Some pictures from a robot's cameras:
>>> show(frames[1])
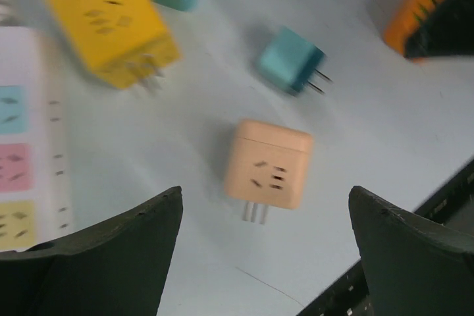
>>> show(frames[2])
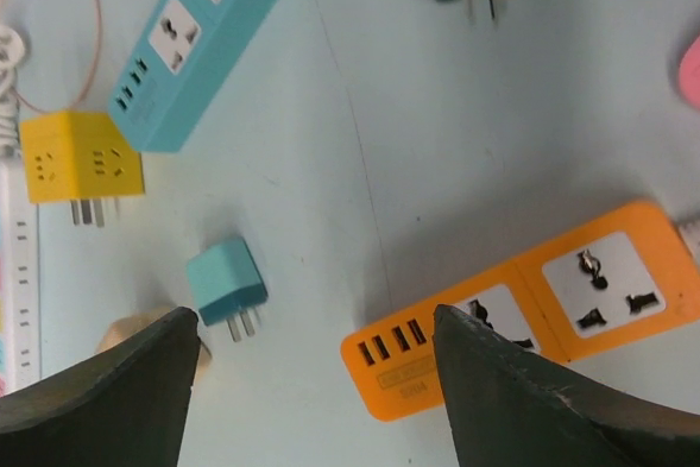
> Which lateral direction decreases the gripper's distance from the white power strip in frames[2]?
Left.
